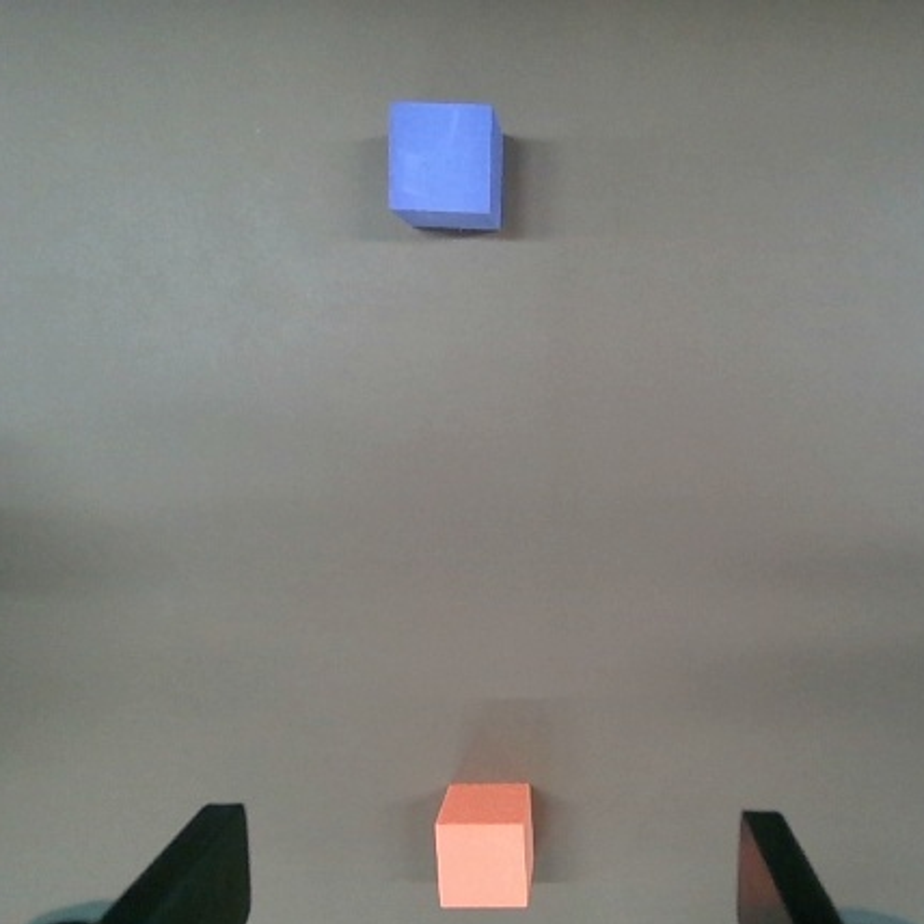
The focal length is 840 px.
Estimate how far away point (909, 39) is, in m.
0.511
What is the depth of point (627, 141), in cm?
52.8
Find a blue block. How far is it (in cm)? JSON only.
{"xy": [443, 141], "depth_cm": 47.5}
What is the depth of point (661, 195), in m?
0.534
